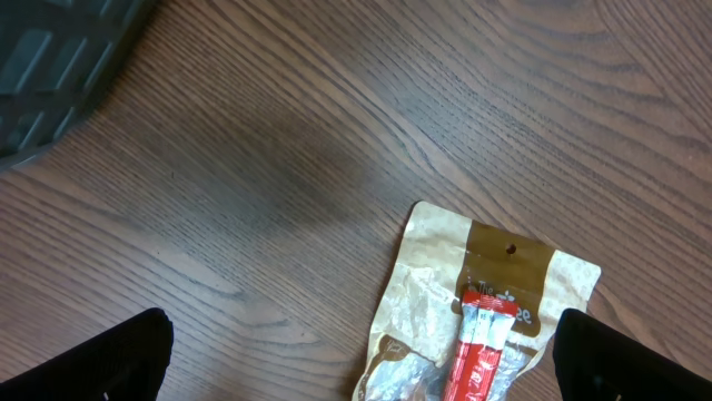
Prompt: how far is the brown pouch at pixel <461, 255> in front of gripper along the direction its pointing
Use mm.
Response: The brown pouch at pixel <461, 255> is 137 millimeters ahead.

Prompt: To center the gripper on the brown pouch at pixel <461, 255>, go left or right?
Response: Pretty sure it's right.

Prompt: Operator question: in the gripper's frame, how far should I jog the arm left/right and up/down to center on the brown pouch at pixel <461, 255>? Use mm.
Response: To line the gripper up with the brown pouch at pixel <461, 255> in its own frame, it should move 72 millimeters right and 71 millimeters down.

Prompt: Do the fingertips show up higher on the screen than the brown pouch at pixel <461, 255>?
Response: No.

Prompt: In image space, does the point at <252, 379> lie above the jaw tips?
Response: No.

